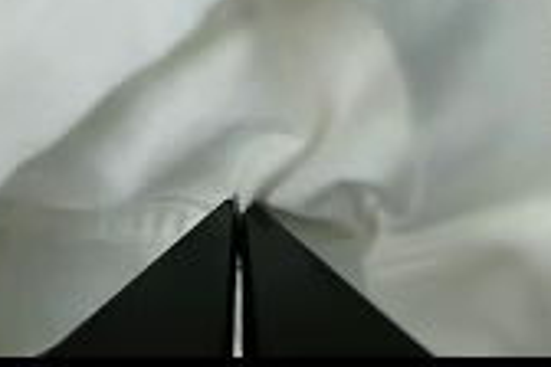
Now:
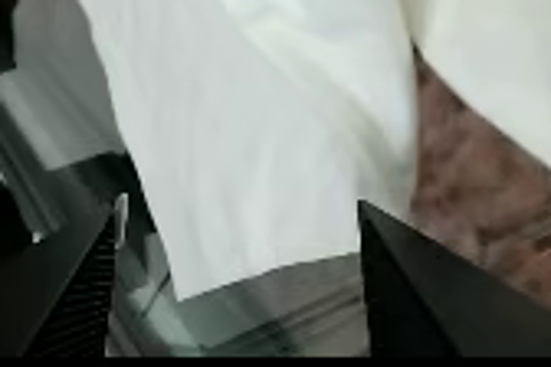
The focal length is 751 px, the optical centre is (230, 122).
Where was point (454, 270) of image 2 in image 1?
on the gripper
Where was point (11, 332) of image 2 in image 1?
on the gripper
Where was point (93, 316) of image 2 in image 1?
on the gripper
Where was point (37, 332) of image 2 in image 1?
on the gripper
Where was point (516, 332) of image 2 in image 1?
on the gripper
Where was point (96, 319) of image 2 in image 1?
on the gripper
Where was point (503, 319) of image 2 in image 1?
on the gripper
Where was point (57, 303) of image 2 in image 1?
on the gripper
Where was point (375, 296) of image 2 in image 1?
on the gripper
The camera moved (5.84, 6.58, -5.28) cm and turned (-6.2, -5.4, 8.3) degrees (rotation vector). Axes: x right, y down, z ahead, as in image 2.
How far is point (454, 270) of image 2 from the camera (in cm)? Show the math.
Same point in image 1: it moves with the camera, so can't triangulate
Depth ≈ 12.9 cm
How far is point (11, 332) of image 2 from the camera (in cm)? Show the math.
Same point in image 1: it moves with the camera, so can't triangulate
Depth ≈ 10.8 cm
